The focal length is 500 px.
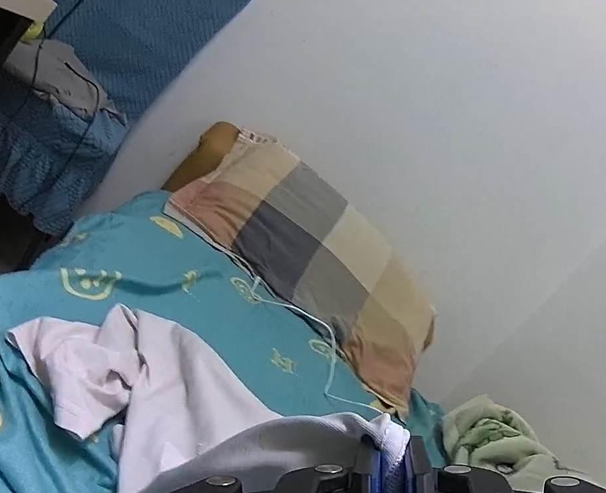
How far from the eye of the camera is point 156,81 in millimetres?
1262

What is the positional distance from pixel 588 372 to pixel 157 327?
1.19 metres

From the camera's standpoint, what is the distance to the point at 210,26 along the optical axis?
125.3cm

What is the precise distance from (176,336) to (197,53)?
40.16 inches

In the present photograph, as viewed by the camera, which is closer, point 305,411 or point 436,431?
point 305,411

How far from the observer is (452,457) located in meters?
0.94

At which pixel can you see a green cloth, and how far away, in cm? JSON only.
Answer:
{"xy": [487, 437], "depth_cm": 95.8}

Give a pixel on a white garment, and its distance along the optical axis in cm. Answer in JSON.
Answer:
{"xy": [176, 378], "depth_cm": 43.3}

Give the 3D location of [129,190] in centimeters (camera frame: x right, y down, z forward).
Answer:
(-50.2, -17.1, 135.9)

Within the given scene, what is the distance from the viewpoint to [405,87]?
1330 mm

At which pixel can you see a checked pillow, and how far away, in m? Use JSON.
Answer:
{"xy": [315, 258], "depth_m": 1.135}

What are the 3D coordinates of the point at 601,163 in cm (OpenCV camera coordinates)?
(96.0, -31.3, 140.6)

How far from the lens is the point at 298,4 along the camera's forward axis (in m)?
1.27

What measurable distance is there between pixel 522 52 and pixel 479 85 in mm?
187

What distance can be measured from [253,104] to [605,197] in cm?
116.4

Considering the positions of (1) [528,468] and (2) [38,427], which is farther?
(1) [528,468]

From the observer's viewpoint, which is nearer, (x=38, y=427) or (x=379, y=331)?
(x=38, y=427)

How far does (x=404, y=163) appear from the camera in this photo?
1380 millimetres

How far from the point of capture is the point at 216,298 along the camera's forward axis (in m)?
0.78

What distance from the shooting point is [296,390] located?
2.406ft
